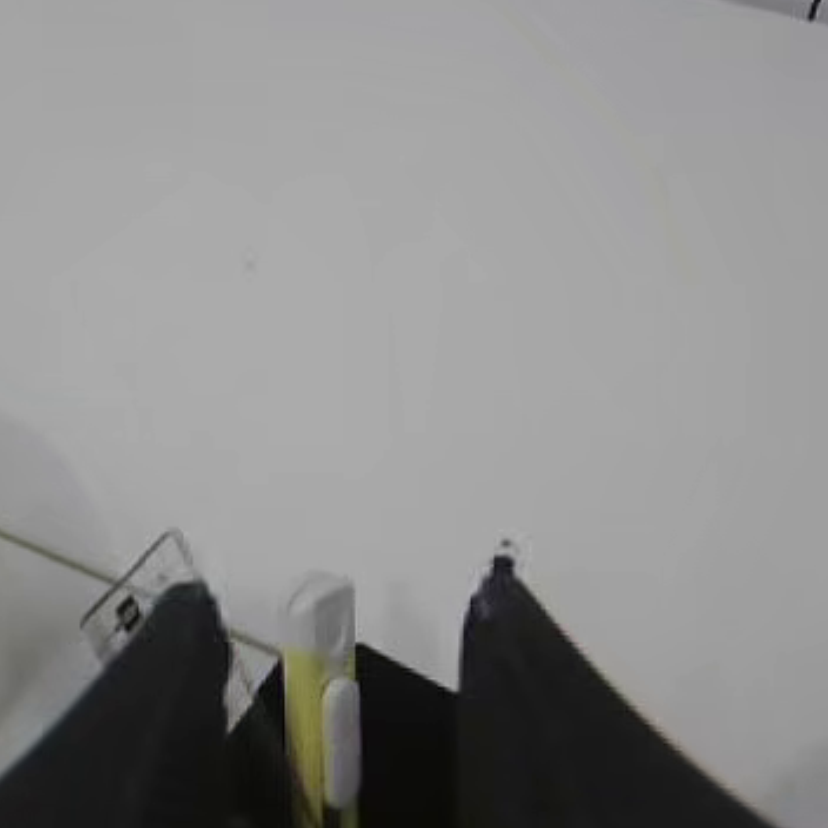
Prompt: What movement along the gripper's own three axes takes its tips to the yellow-white knife at <321, 730>, in inches?
Response: left 0.1 inches / down 3.2 inches / forward 2.9 inches

